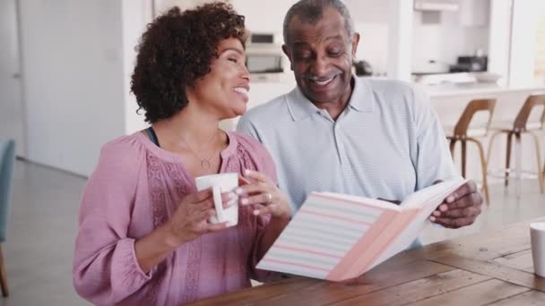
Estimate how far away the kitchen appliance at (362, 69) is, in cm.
799.2
